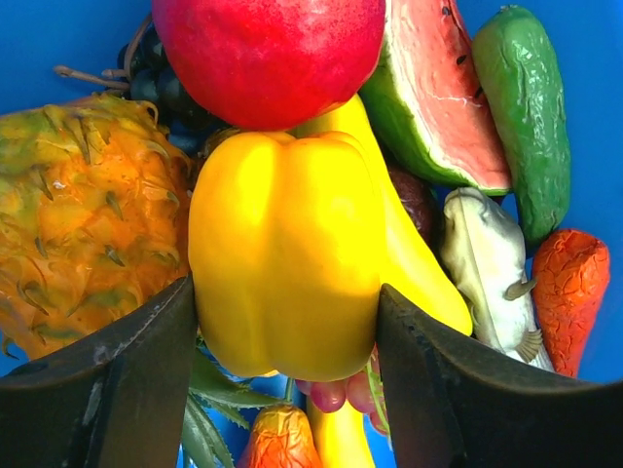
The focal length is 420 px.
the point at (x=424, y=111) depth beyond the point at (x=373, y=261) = 60 millimetres
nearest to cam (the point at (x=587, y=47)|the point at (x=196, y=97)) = the point at (x=196, y=97)
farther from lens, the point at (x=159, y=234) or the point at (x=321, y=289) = the point at (x=159, y=234)
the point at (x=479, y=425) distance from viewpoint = 64 millimetres
